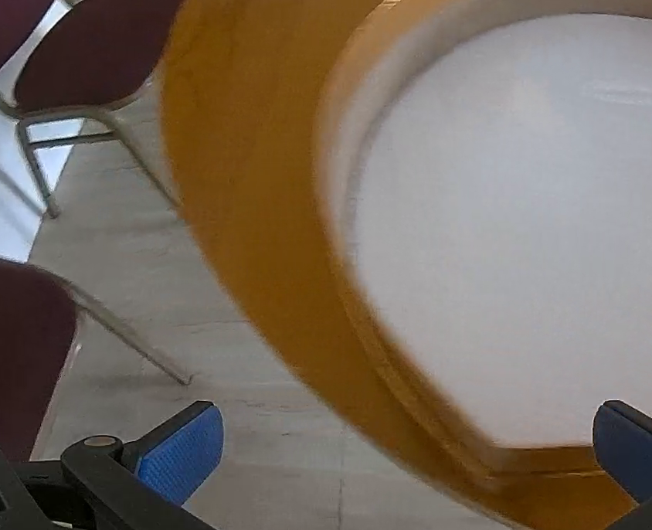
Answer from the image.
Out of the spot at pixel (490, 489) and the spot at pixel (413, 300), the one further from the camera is the spot at pixel (413, 300).
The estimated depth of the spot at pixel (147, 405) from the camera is one hundred fourteen centimetres.
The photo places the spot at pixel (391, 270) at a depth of twenty-eight centimetres.
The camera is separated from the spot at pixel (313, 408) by one hundred six centimetres.
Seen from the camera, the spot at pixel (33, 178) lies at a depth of one hundred thirty centimetres.
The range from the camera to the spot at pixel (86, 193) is one hundred forty-eight centimetres.
